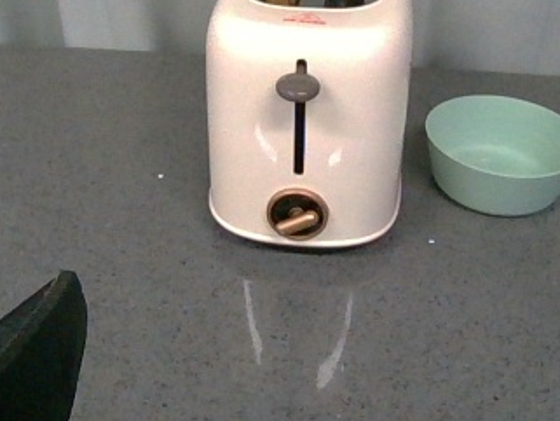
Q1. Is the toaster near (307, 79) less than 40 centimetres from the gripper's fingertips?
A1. yes

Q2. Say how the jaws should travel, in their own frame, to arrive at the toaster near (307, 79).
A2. left: 0.1 centimetres, down: 8.7 centimetres, forward: 27.7 centimetres

